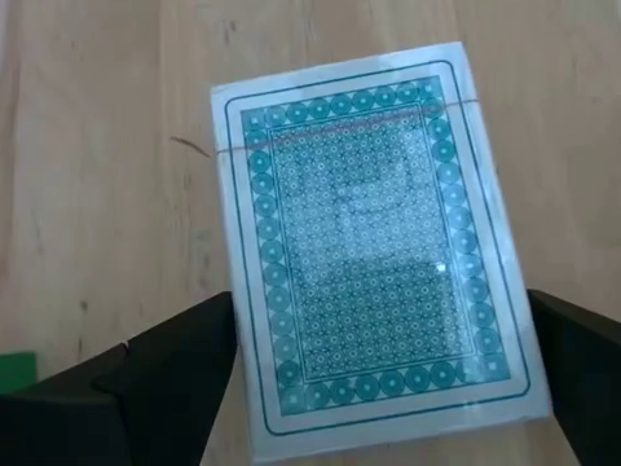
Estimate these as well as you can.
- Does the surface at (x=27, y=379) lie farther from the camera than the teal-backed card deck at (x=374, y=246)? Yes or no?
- yes
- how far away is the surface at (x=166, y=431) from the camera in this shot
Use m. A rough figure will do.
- About 0.07 metres.
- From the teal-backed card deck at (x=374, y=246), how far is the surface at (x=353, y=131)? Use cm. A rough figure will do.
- They're about 3 centimetres apart.
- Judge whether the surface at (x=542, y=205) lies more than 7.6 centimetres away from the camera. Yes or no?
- yes
